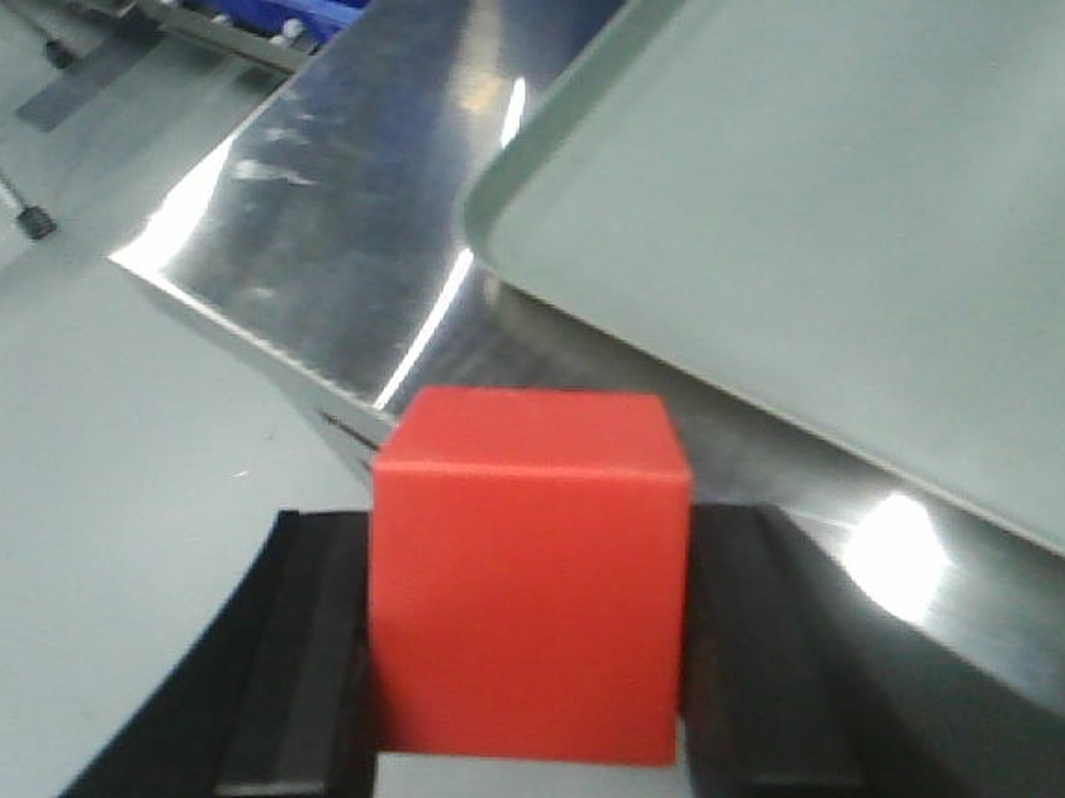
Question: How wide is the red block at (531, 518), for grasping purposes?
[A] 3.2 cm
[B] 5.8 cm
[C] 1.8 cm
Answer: [A]

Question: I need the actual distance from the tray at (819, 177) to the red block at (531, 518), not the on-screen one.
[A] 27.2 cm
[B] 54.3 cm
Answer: [A]

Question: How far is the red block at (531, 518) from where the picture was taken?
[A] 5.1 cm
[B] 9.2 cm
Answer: [B]

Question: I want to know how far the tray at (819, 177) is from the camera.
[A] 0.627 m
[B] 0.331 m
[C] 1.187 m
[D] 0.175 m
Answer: [B]

